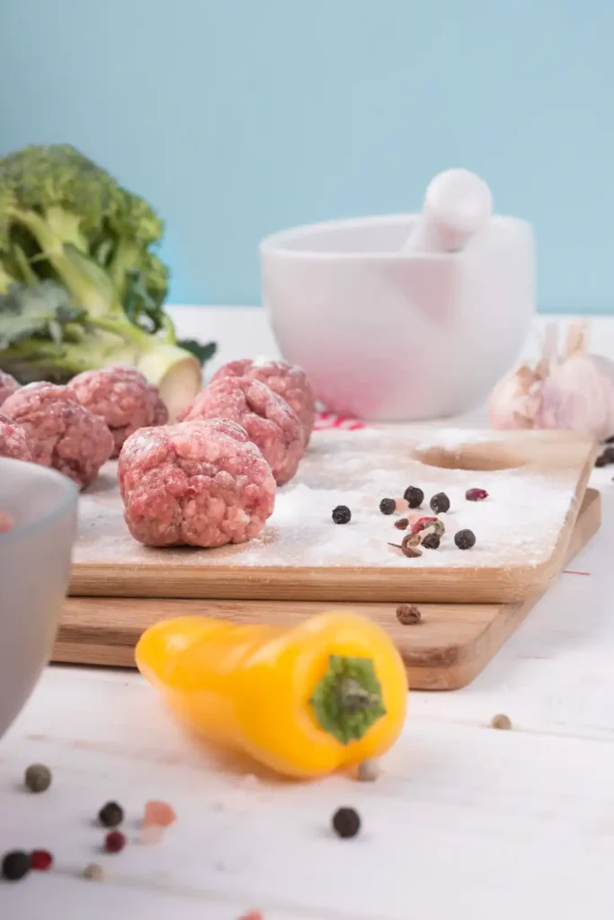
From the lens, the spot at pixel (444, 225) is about 771 millimetres away.
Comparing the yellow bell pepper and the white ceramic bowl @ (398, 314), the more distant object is the white ceramic bowl.
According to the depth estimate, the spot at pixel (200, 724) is 471 millimetres from the camera.
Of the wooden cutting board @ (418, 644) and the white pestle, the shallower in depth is the wooden cutting board.
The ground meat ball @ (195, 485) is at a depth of 570 millimetres.
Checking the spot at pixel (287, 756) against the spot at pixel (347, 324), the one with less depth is the spot at pixel (287, 756).
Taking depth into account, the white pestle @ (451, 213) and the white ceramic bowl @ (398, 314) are 42 millimetres apart.
